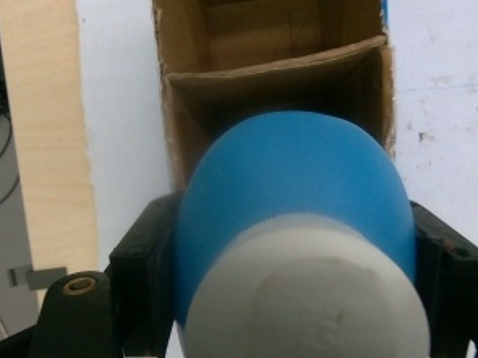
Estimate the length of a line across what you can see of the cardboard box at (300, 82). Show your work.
Actual span ≈ 9.8 cm
Edge pixels: (163, 95), (390, 75)
Apparent span = √((390 - 163)² + (95 - 75)²) = 228 px
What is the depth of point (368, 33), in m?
0.169
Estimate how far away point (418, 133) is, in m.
0.309
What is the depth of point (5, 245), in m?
1.052
